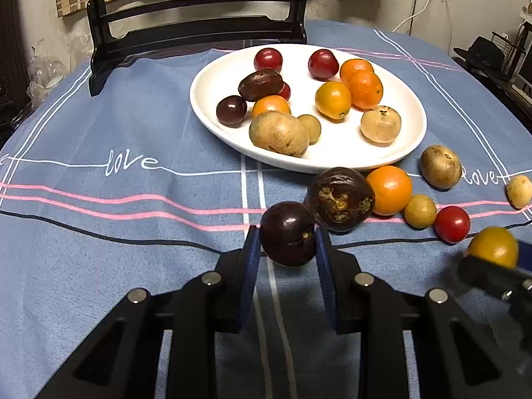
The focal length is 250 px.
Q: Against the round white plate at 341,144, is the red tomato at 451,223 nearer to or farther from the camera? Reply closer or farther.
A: Closer.
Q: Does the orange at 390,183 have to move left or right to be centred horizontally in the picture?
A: Left.
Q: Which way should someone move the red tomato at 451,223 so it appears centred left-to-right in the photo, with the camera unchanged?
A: Left.
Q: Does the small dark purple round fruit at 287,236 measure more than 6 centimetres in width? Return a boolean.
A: False
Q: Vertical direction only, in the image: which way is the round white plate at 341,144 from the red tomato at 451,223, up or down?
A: Up.
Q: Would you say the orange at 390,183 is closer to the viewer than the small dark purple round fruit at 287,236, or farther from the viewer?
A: Farther.
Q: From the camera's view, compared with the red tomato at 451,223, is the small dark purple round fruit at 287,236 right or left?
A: Left.
